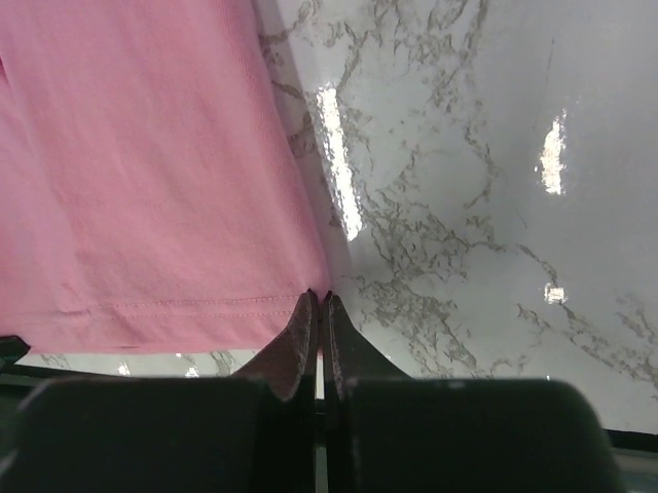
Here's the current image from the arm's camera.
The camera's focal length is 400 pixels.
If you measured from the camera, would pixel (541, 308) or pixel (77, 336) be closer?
Pixel (541, 308)
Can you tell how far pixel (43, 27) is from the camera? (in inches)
5.9 in
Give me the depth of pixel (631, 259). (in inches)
4.5 in
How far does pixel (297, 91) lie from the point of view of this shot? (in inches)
5.1 in
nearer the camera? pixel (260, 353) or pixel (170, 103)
Pixel (260, 353)
